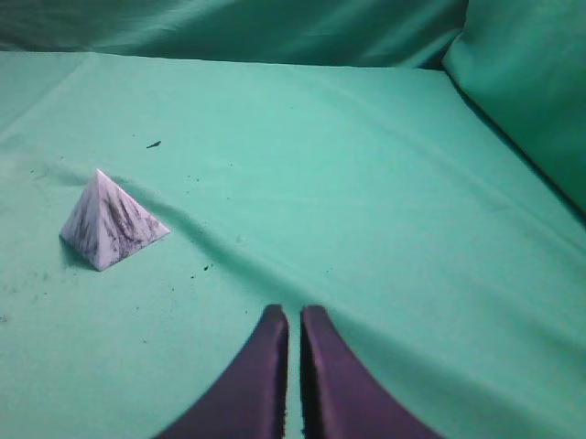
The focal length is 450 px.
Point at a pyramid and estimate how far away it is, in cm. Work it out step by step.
Location: (108, 226)
Edge pixels: (78, 201), (135, 251)
Size in the image = √((135 − 78)² + (251 − 201)²) = 76 px
Physical size ≈ 5.6 cm
Distance from the camera = focal length × physical size ÷ size in the image = 450 × 5.6 ÷ 76 = 33.2 cm
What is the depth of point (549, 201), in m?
0.406
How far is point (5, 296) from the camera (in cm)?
30.6
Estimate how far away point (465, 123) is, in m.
0.532
